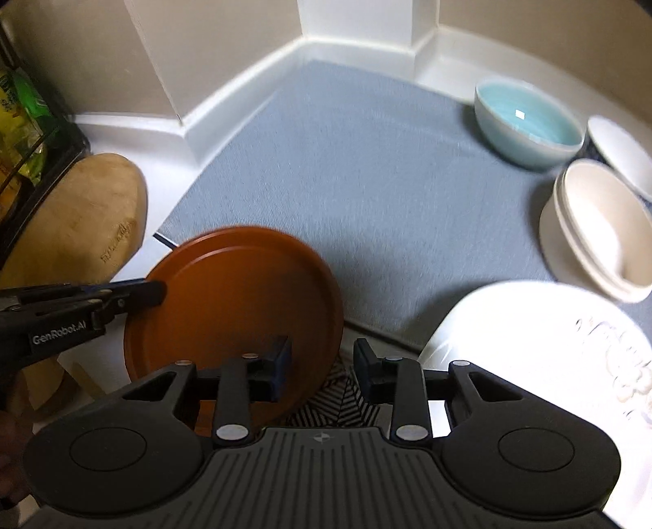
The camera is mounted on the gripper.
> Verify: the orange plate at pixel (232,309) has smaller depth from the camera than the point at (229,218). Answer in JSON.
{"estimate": true}
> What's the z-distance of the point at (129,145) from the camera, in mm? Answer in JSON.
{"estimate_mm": 292}
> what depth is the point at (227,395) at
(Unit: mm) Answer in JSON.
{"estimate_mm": 72}
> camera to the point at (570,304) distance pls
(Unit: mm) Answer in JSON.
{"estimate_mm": 147}
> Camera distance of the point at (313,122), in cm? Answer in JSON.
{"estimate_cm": 27.5}
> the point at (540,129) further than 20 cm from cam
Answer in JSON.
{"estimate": true}
